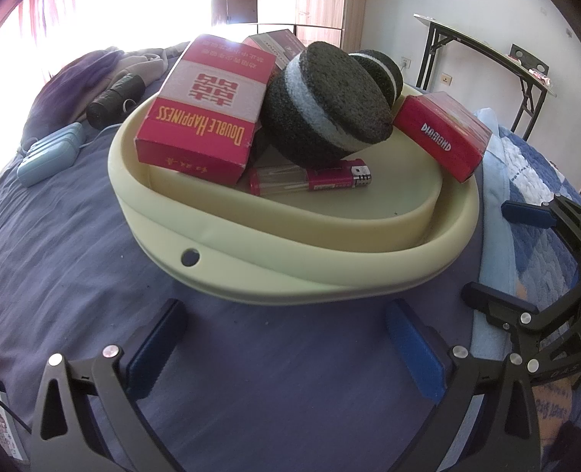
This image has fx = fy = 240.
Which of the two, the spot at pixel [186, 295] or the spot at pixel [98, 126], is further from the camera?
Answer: Of the pair the spot at pixel [186, 295] and the spot at pixel [98, 126], the one farther out is the spot at pixel [98, 126].
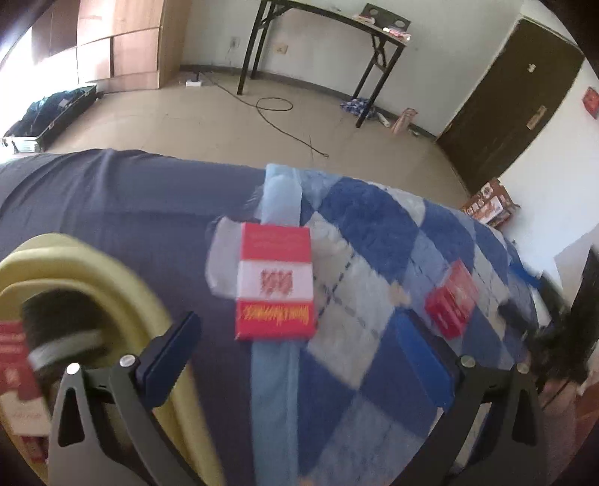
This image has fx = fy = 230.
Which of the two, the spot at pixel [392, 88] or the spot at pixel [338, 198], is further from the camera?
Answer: Of the pair the spot at pixel [392, 88] and the spot at pixel [338, 198], the one farther out is the spot at pixel [392, 88].
